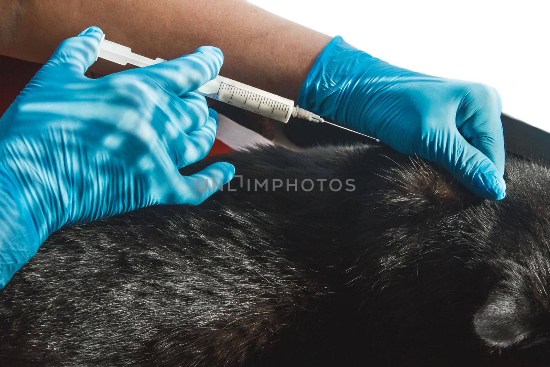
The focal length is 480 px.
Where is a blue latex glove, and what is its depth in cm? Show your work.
Pixel: (412, 114)
Edge pixels: (313, 67), (503, 155)
Size in pixels = √((503 - 313)² + (155 - 67)²) = 209 px
Physical size ≈ 12.3 cm
Depth = focal length · physical size / size in pixels = 480 · 12.3 / 209 = 28.2 cm
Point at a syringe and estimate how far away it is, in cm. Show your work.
Pixel: (221, 89)
Edge pixels: (100, 47), (360, 133)
Size in pixels = √((360 - 100)² + (133 - 47)²) = 274 px
Physical size ≈ 17.2 cm
Depth = focal length · physical size / size in pixels = 480 · 17.2 / 274 = 30.1 cm
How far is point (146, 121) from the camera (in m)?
0.247
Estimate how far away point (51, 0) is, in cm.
32.0
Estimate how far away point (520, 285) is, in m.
0.241
